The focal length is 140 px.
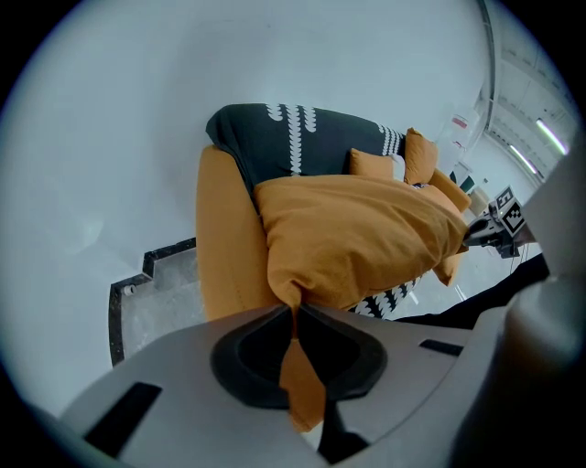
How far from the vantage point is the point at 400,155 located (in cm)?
70.6

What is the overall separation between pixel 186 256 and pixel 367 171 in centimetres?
105.4

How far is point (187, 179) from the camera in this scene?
1.422ft

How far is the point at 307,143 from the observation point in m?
0.46

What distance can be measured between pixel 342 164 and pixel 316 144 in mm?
180

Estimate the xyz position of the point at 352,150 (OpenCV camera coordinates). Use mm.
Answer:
(267, -376, 535)

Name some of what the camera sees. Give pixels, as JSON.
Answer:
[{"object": "cushion", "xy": [358, 242]}]

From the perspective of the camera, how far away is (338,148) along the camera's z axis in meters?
0.52

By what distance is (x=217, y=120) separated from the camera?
1.024ft

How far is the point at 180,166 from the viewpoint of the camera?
38.6 centimetres

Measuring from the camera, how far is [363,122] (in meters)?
0.51

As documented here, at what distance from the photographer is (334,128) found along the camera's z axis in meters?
0.47

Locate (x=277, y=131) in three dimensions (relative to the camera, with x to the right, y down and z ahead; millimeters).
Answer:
(-47, -341, 393)

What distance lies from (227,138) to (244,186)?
216mm

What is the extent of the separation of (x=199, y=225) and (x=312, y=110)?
539 millimetres

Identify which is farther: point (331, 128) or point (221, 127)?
point (331, 128)

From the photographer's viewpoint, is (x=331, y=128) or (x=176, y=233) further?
(x=176, y=233)

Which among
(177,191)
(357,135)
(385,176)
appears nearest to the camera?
(177,191)
